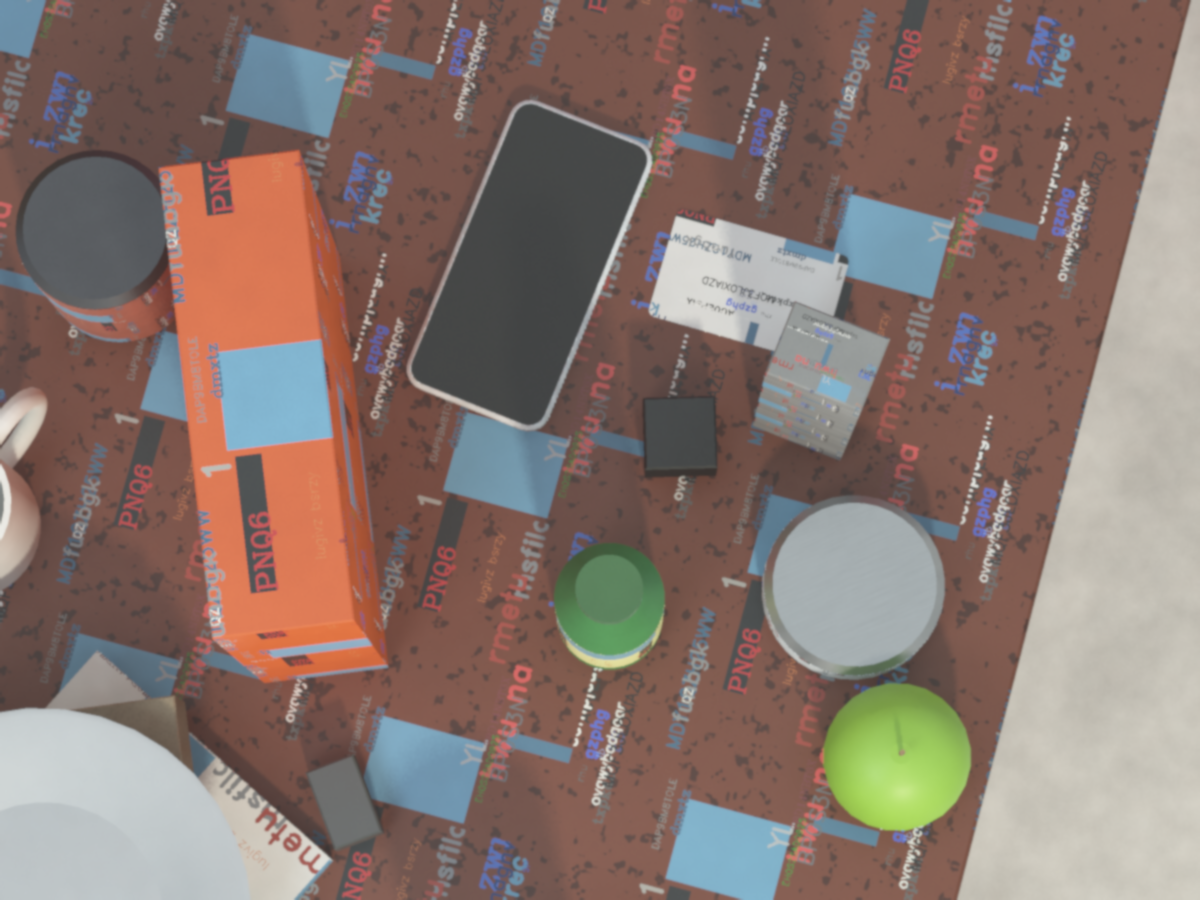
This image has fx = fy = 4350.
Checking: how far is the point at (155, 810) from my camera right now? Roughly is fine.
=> 2.0 m.
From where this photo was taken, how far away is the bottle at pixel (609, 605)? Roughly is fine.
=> 1.9 m.
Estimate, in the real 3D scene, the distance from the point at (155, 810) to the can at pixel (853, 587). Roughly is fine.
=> 0.3 m.
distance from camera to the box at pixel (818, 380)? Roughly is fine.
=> 1.9 m.
